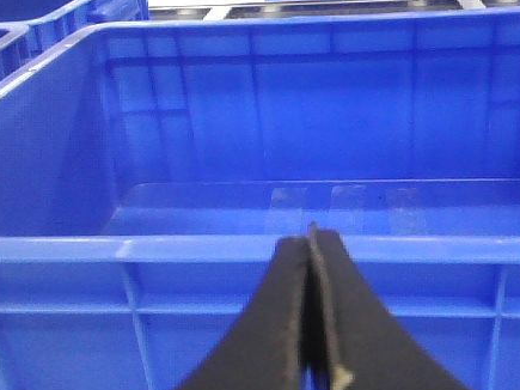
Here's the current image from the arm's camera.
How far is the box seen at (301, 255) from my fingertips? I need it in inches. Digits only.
0.7
